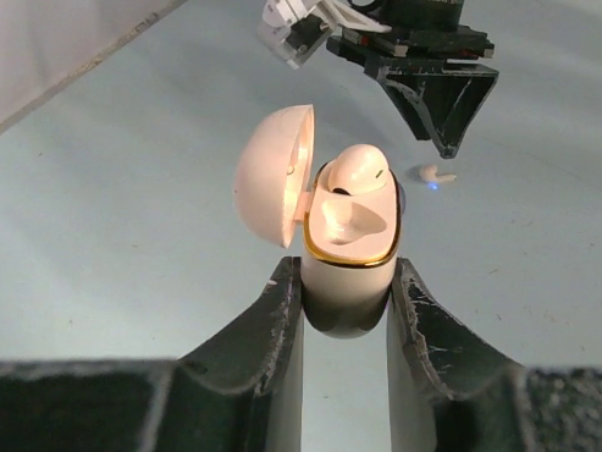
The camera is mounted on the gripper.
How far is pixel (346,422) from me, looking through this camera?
0.360 meters

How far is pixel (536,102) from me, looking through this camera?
0.477 meters

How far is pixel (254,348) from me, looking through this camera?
0.085 meters

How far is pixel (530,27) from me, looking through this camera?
0.524 meters

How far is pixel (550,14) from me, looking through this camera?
0.529 meters

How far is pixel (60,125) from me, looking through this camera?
0.549 meters

